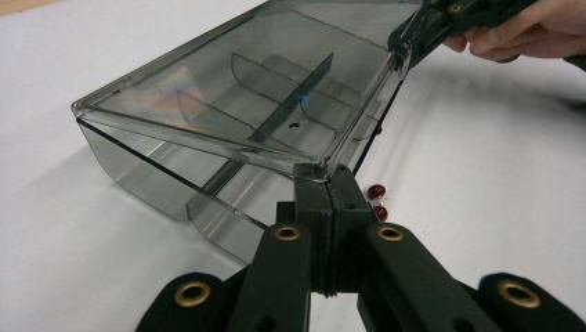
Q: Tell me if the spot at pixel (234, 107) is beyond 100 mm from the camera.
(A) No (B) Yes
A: B
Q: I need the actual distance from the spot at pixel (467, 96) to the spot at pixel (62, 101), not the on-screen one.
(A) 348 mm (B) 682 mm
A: A
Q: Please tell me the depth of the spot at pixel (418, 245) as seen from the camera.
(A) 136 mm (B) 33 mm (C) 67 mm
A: C
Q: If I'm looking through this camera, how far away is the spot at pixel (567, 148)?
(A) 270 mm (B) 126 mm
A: A
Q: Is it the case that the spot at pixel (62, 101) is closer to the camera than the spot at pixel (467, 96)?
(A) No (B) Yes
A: B
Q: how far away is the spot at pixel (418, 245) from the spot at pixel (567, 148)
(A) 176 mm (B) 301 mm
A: B
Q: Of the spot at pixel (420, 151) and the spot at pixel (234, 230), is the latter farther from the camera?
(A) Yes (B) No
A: B
